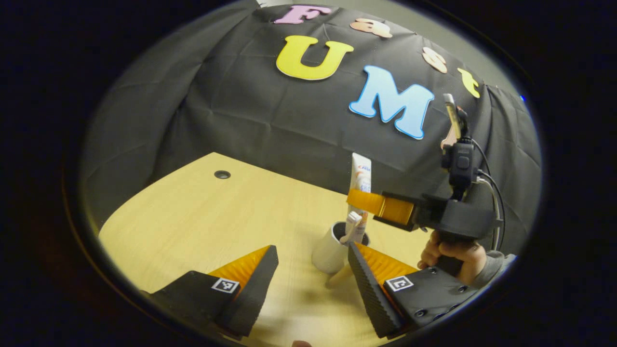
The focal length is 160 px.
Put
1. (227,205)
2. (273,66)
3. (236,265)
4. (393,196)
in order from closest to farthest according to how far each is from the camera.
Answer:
(236,265) < (393,196) < (227,205) < (273,66)

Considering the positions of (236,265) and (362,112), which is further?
(362,112)

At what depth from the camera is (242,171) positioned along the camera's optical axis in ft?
1.84

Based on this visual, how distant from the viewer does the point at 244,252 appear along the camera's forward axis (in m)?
0.25

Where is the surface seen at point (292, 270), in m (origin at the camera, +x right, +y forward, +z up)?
(-0.031, 0.247, -0.200)

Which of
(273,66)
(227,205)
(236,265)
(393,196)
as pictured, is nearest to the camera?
(236,265)

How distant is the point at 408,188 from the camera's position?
26.89 inches

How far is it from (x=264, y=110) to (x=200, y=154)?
445 millimetres

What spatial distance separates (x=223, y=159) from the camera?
1.958 feet

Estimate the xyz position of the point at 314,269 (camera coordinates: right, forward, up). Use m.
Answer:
(0.010, 0.266, -0.211)

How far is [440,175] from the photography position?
581mm

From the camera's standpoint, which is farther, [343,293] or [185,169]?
[185,169]

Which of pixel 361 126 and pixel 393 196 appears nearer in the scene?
pixel 393 196

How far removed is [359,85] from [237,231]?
72.8 cm

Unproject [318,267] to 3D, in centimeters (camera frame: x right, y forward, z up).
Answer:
(1.9, 26.6, -20.6)

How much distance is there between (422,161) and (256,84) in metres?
0.89

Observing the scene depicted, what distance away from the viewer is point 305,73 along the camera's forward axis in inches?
19.92

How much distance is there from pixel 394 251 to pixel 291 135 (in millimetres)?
620

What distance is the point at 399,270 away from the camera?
0.08m

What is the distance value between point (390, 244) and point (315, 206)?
282 mm

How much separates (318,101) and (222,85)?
475mm

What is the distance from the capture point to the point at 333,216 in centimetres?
46.9

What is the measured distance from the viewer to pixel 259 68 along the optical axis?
19.11 inches
